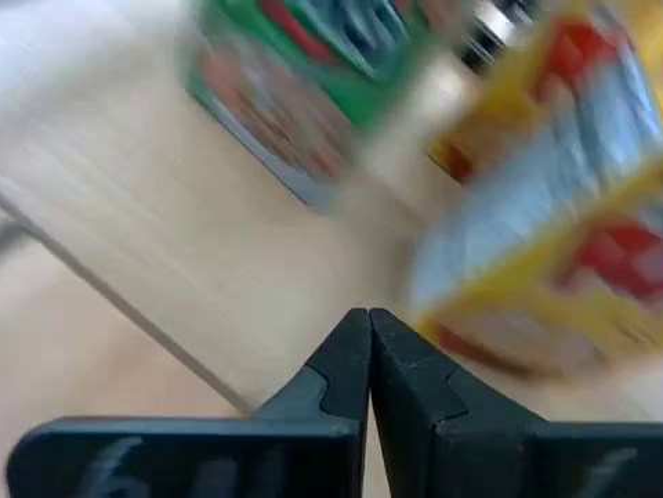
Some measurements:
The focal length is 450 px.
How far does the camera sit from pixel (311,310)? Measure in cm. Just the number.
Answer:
15.7
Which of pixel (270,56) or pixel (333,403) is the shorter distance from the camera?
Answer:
pixel (333,403)
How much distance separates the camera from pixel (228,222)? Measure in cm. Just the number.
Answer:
16.0
